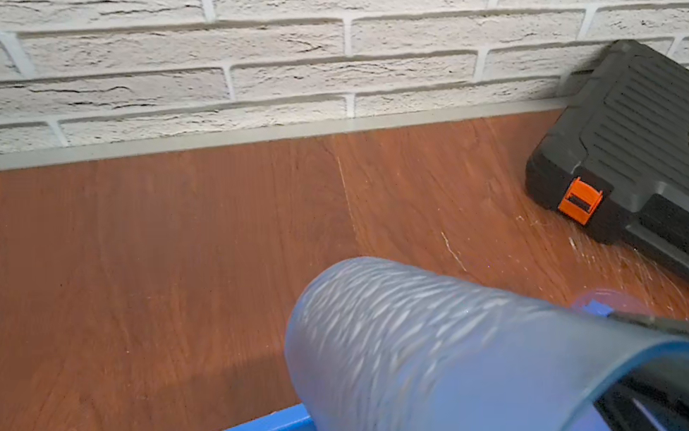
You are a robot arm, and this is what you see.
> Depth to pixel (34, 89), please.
0.571 m.
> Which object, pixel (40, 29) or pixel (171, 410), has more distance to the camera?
Pixel (40, 29).
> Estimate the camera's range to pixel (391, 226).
0.532 m.
